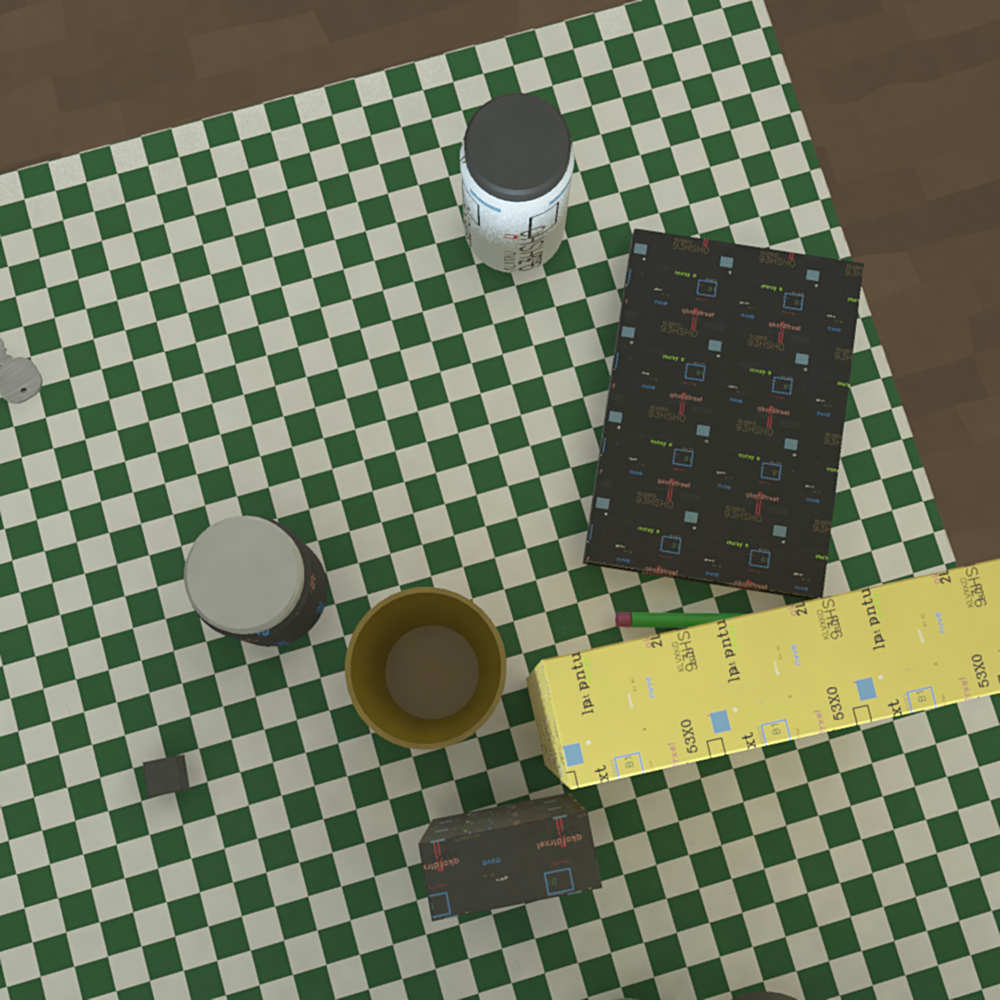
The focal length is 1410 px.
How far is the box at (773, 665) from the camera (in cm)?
57.0
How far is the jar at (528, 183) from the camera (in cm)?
78.9
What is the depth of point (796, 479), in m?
0.857
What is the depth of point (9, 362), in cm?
88.5
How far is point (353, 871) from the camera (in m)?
0.842
